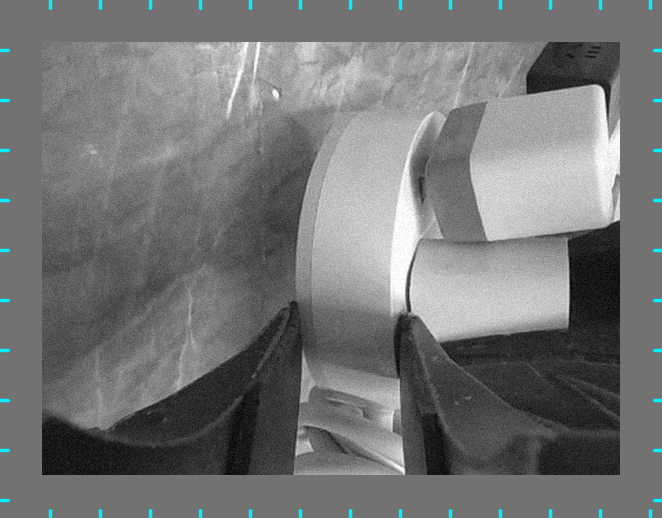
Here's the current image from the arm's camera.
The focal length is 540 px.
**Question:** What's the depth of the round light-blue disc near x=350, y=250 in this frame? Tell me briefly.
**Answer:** 142 mm or so.

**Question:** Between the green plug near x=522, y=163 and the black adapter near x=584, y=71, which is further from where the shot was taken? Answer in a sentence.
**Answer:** The black adapter is deeper.

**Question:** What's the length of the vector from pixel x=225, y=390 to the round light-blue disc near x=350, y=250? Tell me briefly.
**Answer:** Roughly 62 mm.

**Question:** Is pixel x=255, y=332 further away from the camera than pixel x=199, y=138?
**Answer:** yep

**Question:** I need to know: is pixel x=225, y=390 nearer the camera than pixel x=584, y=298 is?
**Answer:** yep

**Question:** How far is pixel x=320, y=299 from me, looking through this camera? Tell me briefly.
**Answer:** Looks like 147 mm.

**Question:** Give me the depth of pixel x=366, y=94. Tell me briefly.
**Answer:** Somewhere near 227 mm.

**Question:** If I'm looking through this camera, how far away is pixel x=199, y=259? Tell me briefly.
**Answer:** Roughly 179 mm.

